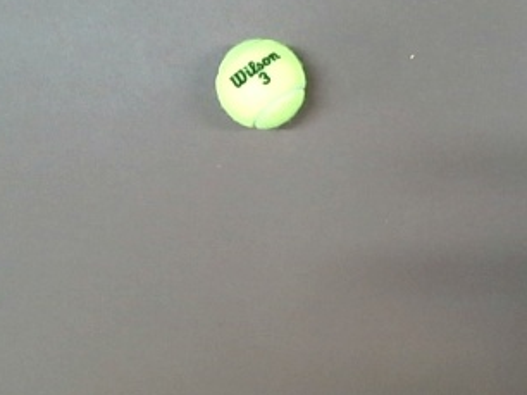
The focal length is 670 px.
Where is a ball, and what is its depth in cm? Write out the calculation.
Location: (260, 78)
Edges: (260, 38), (260, 128)
Apparent size = 128 - 38 = 90 px
Real size ≈ 6.7 cm
Depth = focal length · real size / apparent size = 670 · 6.7 / 90 = 49.9 cm
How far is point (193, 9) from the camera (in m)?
0.543
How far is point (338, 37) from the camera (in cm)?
54.3
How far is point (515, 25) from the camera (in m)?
0.537
